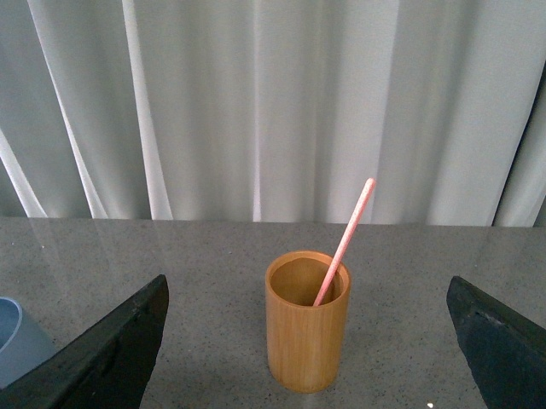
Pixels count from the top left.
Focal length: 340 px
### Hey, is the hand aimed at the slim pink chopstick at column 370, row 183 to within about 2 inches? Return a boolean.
False

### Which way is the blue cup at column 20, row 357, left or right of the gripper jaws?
Left

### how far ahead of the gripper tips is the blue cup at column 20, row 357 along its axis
11.8 centimeters

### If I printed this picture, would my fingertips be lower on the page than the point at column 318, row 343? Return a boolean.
False

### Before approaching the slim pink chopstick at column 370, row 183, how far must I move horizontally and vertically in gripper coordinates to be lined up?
8.0 centimeters right / 6.5 centimeters down

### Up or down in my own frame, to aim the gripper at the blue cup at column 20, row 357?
Down

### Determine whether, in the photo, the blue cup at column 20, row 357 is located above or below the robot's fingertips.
Below

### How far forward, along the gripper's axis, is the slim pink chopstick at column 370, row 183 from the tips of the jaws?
20.2 centimeters

